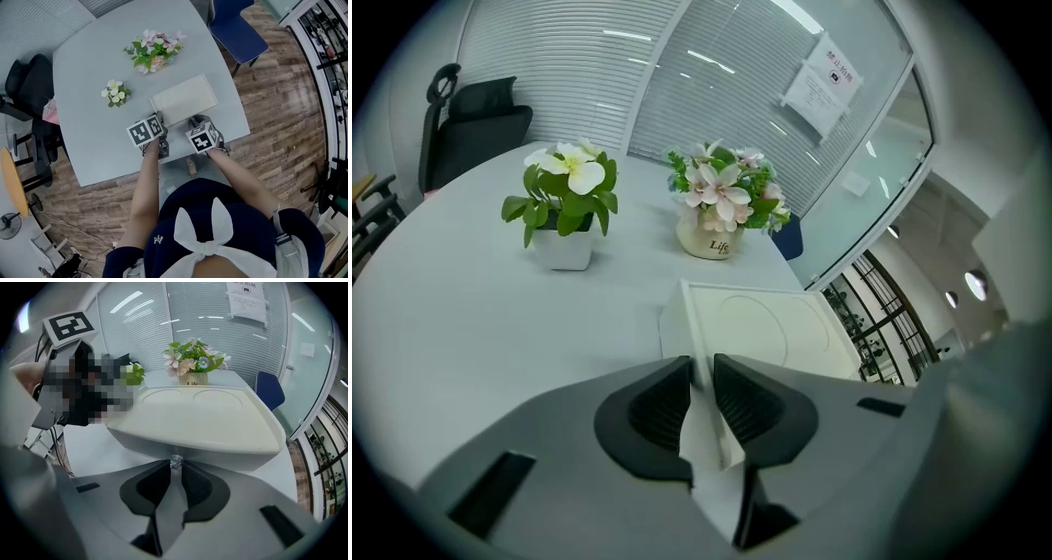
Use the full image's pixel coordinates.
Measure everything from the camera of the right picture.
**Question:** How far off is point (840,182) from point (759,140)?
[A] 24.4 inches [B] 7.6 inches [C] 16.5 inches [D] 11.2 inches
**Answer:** [A]

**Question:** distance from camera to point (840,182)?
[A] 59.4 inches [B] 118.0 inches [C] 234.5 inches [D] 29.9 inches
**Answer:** [D]

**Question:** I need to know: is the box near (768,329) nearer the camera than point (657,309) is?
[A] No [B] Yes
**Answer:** [B]

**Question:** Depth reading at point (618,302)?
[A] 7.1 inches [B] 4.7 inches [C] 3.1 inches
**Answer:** [A]

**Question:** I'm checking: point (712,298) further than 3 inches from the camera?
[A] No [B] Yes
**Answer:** [B]

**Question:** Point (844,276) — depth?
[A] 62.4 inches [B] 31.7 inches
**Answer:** [A]

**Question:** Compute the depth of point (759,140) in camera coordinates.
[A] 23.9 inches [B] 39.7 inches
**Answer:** [A]

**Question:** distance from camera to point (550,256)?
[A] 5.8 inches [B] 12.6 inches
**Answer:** [A]

